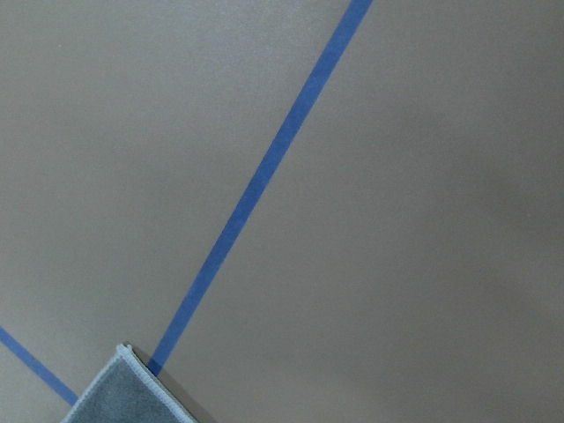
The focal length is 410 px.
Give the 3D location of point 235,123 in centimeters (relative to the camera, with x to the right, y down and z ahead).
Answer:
(-2.8, -5.1, 24.2)

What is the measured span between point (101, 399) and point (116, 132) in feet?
0.609

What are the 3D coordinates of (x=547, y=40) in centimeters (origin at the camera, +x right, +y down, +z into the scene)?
(12.5, -8.0, 19.1)

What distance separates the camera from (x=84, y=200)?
27.9 centimetres

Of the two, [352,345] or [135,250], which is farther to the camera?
[135,250]

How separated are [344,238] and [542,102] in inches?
4.59

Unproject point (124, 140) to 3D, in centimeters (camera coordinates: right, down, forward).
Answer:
(-10.3, -4.5, 26.6)

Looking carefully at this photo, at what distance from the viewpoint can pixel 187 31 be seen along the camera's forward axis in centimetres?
24.8

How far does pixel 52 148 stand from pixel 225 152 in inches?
5.24

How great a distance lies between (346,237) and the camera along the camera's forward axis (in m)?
0.226

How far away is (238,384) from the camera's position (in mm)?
251

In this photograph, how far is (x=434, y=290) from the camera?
0.699 feet

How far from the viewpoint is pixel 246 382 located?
0.250 meters

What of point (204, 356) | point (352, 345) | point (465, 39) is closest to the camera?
point (465, 39)

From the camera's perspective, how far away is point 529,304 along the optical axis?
20.0 centimetres

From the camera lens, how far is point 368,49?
0.216m

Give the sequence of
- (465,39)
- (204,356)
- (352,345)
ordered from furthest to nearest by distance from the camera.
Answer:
(204,356) → (352,345) → (465,39)

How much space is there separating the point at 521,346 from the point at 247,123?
0.187 metres

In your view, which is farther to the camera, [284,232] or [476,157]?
[284,232]

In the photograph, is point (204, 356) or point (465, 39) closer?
point (465, 39)

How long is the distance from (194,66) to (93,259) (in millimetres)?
147

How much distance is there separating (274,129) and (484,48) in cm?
11.4

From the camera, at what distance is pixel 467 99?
20.3 centimetres
